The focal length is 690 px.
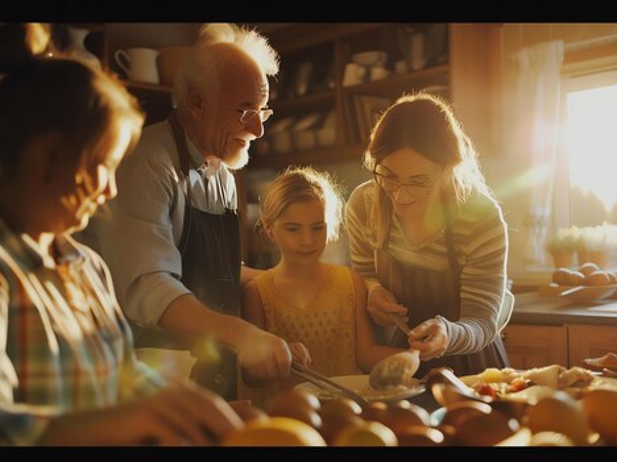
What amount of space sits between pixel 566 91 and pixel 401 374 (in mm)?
1409

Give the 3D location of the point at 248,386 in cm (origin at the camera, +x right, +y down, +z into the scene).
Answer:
(-6, 16, 70)

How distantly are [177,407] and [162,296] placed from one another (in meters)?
0.22

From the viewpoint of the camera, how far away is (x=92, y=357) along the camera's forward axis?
49 cm

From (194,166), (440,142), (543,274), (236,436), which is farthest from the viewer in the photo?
(543,274)

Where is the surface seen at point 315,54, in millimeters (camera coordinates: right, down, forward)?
(21, -505, 1971)

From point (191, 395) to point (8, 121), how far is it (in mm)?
215

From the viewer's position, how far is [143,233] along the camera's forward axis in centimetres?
65

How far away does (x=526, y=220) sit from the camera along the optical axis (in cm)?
178

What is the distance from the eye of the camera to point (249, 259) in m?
0.83

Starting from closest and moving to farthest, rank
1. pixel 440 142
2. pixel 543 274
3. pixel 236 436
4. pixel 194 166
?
pixel 236 436, pixel 194 166, pixel 440 142, pixel 543 274

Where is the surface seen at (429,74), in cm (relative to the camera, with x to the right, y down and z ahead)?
(33, -43, 187)

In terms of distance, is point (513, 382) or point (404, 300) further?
point (404, 300)

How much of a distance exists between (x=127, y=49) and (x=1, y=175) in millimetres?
405

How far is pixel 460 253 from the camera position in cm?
92

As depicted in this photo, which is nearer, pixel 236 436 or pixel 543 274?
pixel 236 436

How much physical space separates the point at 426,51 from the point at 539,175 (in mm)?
492

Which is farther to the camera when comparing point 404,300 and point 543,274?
point 543,274

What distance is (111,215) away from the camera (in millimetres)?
608

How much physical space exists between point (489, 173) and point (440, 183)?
84cm

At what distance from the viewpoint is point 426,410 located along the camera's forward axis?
716 millimetres

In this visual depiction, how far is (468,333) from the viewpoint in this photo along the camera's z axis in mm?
875

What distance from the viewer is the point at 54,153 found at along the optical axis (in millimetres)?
461
